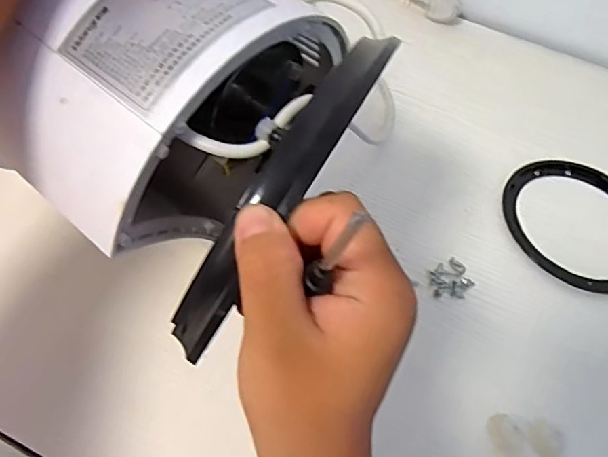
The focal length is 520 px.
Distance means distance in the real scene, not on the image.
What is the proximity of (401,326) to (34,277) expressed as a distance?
0.917 ft

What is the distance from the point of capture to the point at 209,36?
22.5cm

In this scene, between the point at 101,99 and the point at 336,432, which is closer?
the point at 336,432

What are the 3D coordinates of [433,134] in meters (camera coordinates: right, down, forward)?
(0.128, -0.093, 0.529)

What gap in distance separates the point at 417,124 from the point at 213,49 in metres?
0.351

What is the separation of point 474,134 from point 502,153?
3.8cm

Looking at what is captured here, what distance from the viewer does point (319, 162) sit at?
0.632 feet

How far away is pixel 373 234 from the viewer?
182mm

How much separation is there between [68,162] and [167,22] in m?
0.080

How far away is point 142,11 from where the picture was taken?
9.09 inches

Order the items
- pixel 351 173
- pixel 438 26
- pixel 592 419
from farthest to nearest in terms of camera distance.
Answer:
1. pixel 438 26
2. pixel 351 173
3. pixel 592 419

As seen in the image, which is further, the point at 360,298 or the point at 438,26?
the point at 438,26

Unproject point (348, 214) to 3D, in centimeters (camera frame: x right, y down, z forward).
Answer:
(1.5, -0.5, 18.4)

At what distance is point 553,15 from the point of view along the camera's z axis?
103.6 centimetres

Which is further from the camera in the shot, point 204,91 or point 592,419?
point 592,419

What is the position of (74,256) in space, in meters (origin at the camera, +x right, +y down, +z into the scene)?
(-0.162, 0.020, 0.353)

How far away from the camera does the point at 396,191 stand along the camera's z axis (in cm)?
47.1

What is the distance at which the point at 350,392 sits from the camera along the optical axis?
17.4 centimetres

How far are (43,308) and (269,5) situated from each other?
0.820 feet

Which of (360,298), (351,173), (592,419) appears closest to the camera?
(360,298)

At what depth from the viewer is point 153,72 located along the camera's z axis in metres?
0.219

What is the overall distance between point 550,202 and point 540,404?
0.613 ft

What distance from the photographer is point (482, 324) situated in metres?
0.403
